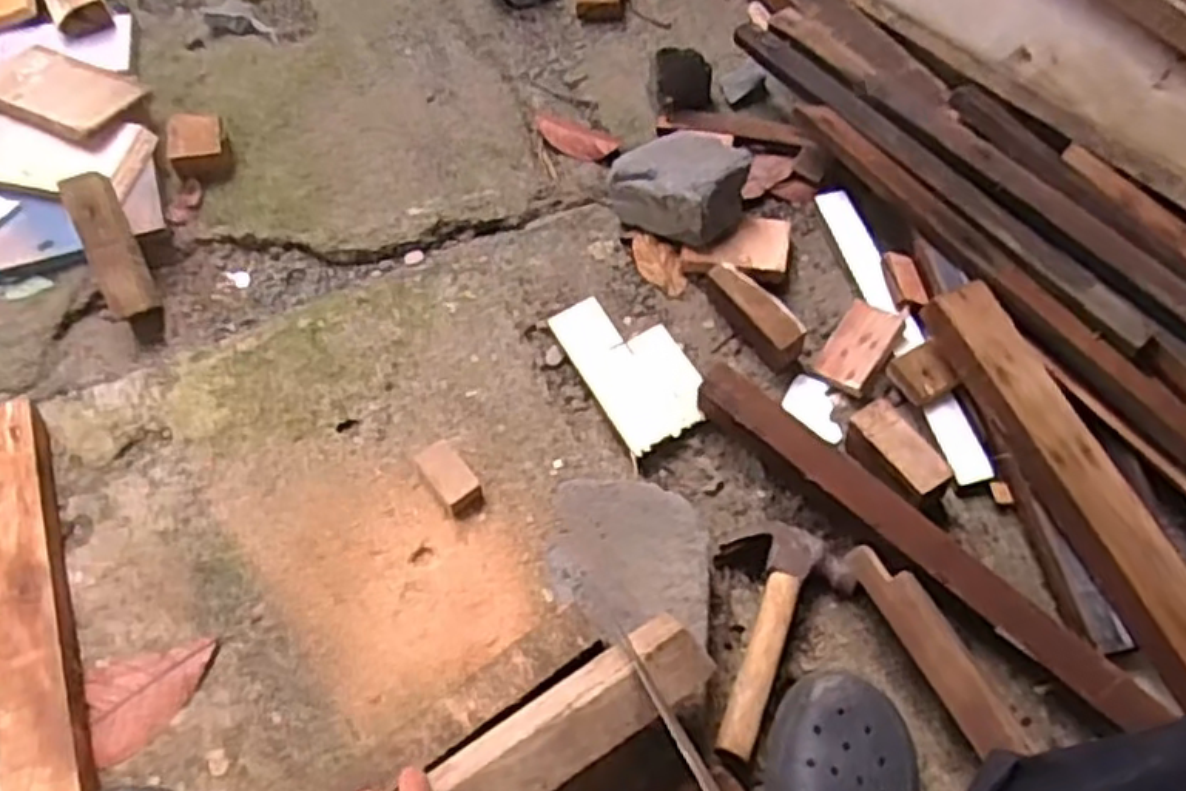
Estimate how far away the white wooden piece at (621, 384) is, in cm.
95.1
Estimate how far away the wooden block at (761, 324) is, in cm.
94.1
